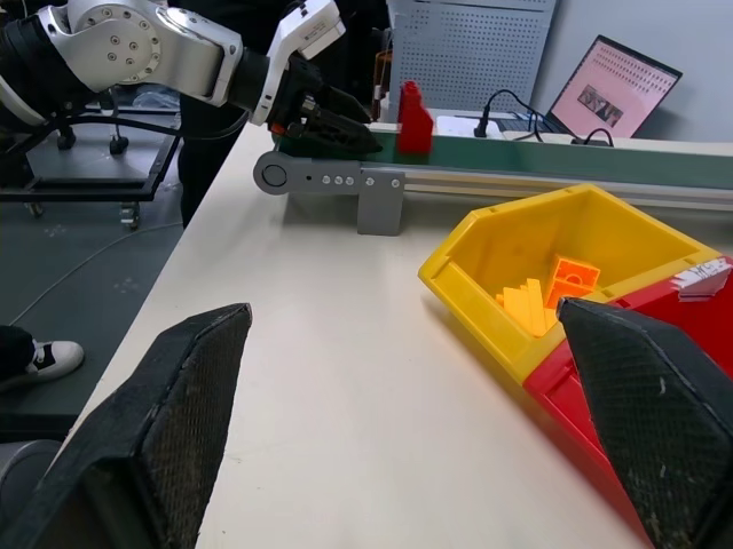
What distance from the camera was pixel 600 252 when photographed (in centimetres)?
37.7

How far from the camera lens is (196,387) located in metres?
0.071

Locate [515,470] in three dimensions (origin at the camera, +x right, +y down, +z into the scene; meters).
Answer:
(0.088, 0.111, 0.254)

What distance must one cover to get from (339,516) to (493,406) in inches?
4.67

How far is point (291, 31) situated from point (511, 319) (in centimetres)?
28.0

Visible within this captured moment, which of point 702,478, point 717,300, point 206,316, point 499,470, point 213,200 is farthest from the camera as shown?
point 213,200

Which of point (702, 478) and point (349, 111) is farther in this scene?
point (349, 111)

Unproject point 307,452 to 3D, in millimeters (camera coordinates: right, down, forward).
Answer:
(-30, 101, 256)

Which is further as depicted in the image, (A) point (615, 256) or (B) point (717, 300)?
(A) point (615, 256)

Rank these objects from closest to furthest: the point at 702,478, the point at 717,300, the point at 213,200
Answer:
the point at 702,478 < the point at 717,300 < the point at 213,200

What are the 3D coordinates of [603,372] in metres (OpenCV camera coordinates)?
(0.046, 0.019, 0.086)

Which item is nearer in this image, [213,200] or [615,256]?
[615,256]

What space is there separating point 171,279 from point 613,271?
0.365 metres

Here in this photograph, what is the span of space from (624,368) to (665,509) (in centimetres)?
2.2

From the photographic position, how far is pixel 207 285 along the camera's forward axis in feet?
1.214

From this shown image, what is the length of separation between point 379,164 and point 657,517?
0.379 m

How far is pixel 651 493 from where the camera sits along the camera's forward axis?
71 mm

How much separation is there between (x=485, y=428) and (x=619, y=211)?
8.22 inches

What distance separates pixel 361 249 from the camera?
0.420 metres

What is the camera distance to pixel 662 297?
0.861ft

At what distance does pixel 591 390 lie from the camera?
9.0cm

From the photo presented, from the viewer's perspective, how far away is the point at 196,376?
71mm

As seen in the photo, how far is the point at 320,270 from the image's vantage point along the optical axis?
0.393m
